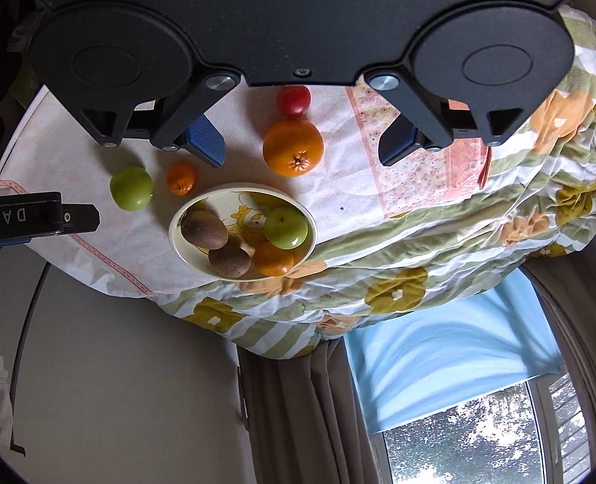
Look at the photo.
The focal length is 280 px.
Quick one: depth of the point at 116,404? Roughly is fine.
655 mm
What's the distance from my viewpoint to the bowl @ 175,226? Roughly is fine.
331 mm
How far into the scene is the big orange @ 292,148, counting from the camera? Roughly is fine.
256 mm
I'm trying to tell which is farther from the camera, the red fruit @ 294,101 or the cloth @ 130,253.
the cloth
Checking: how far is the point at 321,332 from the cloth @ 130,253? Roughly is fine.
1072 mm
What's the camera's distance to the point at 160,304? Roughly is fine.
789 mm
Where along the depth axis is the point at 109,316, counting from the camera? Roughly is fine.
818 mm
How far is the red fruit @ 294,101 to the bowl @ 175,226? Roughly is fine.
214 mm
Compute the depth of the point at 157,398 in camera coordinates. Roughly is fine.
842 mm
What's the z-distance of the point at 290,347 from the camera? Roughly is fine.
1185 mm
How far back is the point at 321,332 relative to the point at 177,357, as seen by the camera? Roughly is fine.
227 mm
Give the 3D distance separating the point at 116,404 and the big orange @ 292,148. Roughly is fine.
1026 mm
